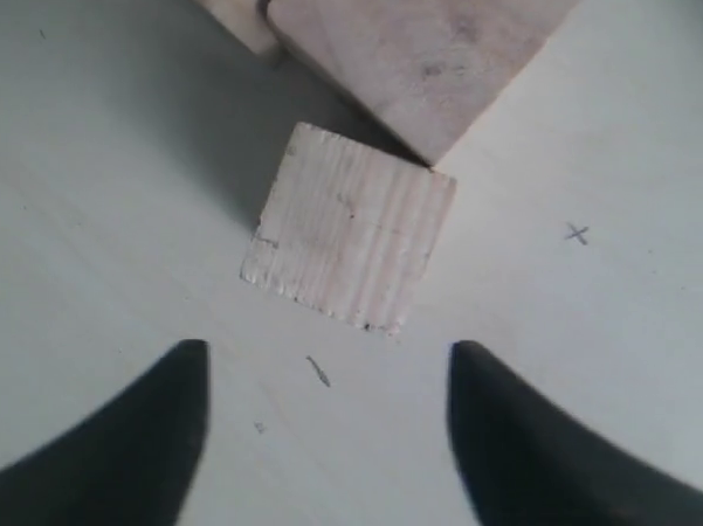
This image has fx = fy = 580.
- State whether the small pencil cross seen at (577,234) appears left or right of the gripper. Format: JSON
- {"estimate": "right"}
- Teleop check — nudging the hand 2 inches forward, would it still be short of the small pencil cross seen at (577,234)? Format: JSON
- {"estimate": true}
